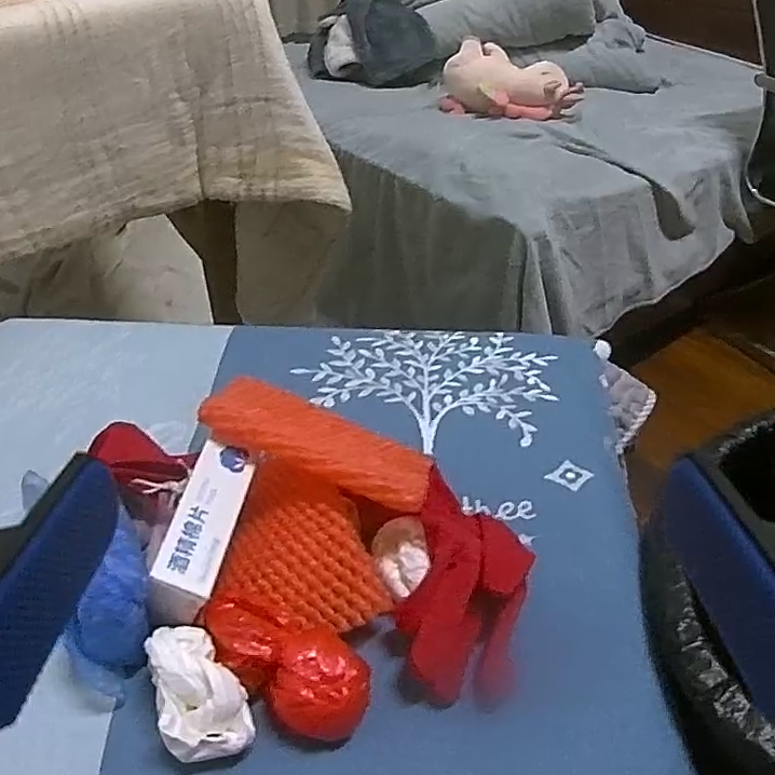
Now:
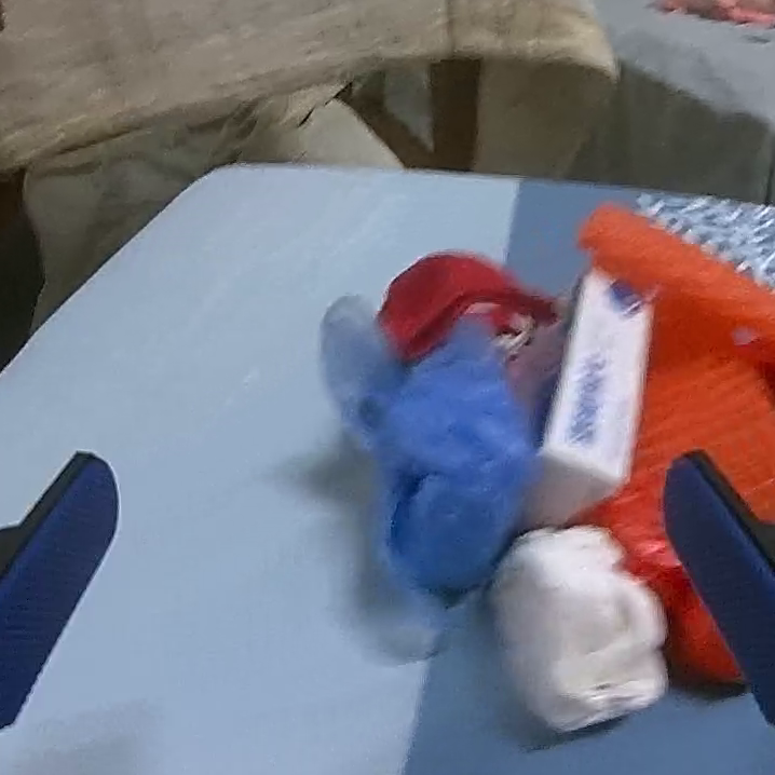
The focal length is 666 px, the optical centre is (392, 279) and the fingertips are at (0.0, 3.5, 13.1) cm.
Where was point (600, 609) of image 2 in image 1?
[190, 681]
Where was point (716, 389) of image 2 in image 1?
[312, 523]
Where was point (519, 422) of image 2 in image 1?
[134, 556]
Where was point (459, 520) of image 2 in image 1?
[102, 621]
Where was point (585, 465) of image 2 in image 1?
[179, 587]
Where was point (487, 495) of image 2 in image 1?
[115, 605]
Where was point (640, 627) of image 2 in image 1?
[218, 695]
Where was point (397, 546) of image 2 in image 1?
[73, 636]
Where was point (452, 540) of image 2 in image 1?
[103, 634]
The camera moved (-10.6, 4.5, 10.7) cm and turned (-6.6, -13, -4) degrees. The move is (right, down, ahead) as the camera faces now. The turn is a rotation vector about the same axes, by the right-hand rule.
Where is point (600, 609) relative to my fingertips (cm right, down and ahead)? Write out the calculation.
Same point in image 1: (190, 681)
Lens distortion: too large to triangulate
Depth by eye ≈ 17.9 cm
Right of the camera ≈ 6.4 cm
Down from the camera ≈ 10.1 cm
From the fingertips = (right, down, depth) − fingertips = (6.4, 10.1, 17.9) − (0.0, 3.5, 13.1) = (6.4, 6.6, 4.8) cm
Between the fingers? no
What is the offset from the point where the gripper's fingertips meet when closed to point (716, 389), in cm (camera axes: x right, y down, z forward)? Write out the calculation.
Same point in image 1: (312, 523)
Lens distortion: too large to triangulate
Depth by eye ≈ 24.8 cm
Right of the camera ≈ 13.3 cm
Down from the camera ≈ 4.5 cm
From the fingertips = (right, down, depth) − fingertips = (13.3, 4.5, 24.8) − (0.0, 3.5, 13.1) = (13.3, 1.0, 11.7) cm
Between the fingers? no
